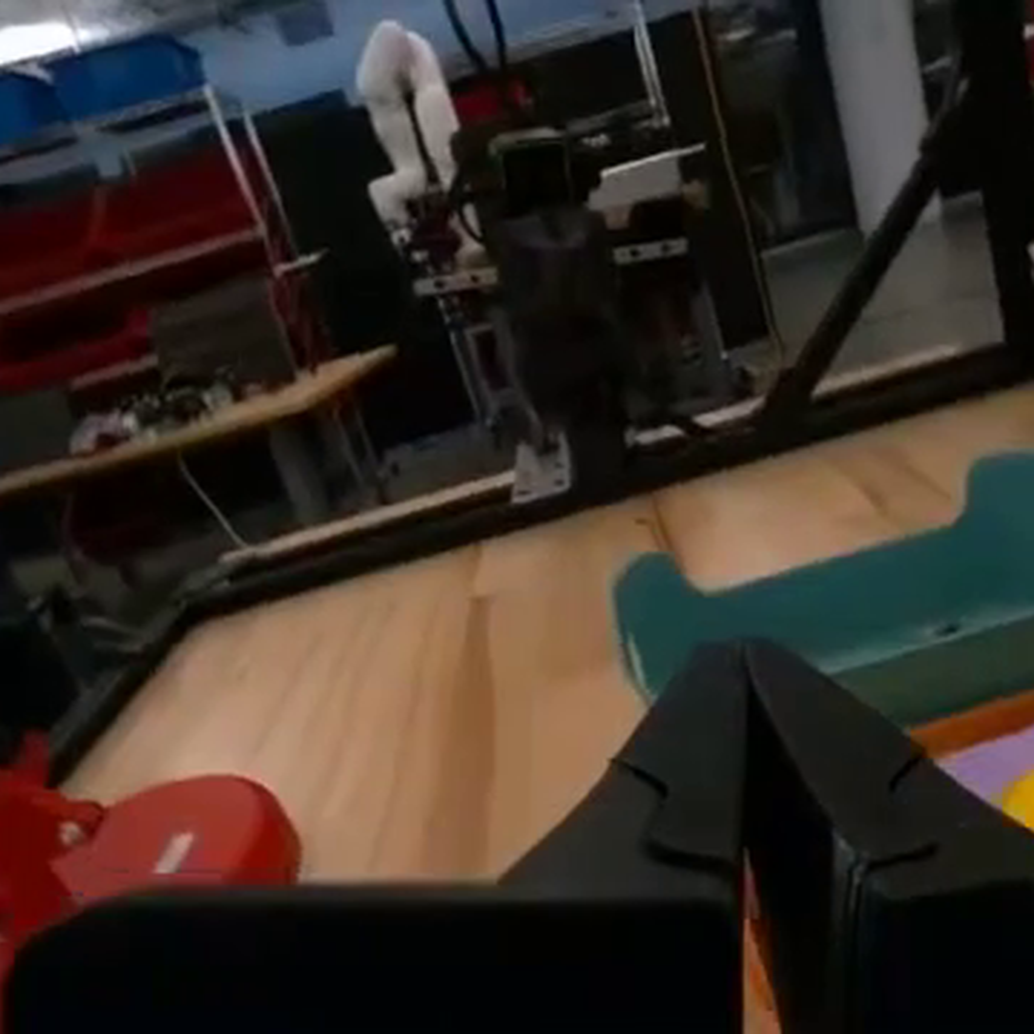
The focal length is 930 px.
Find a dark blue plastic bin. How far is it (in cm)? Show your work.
Pixel: (133, 73)
Opposite edges: (59, 91), (198, 58)
Size in the image = sqrt((198 - 59)^2 + (91 - 58)^2) = 143 px
Real size ≈ 48.2 cm
Distance = focal length * real size / size in the image = 930 * 48.2 / 143 = 313.5 cm
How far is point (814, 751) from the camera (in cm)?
7.6
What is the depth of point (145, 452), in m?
2.511
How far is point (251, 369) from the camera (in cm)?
306.6
